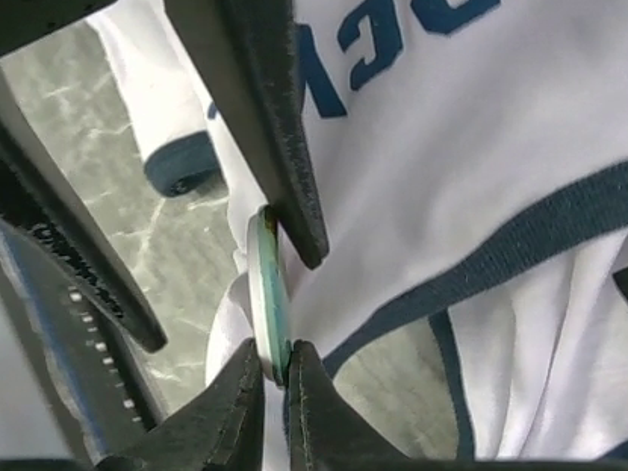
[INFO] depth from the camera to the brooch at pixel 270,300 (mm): 125
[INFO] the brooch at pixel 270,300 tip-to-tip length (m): 0.039
